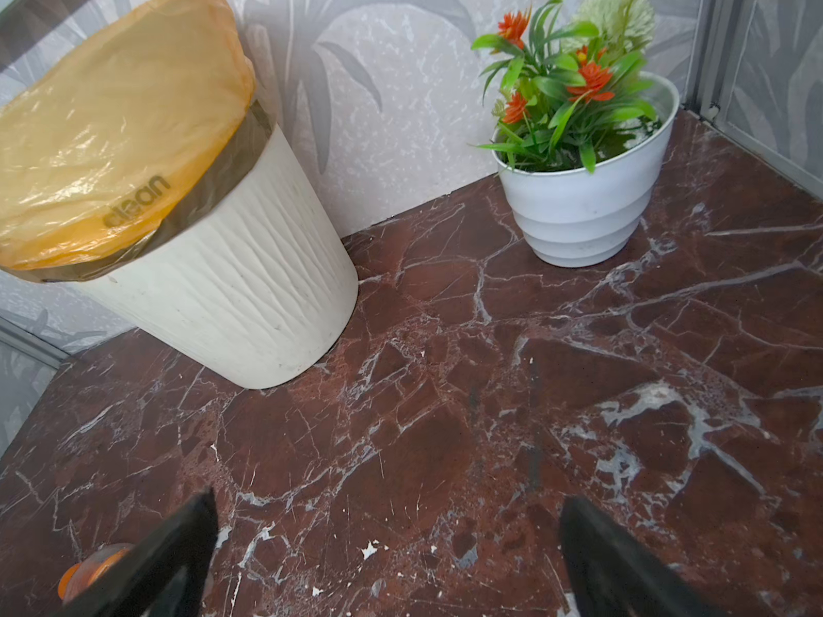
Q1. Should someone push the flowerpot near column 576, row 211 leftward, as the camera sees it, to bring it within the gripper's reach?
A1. yes

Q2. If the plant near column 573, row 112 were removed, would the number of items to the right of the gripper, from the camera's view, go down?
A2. yes

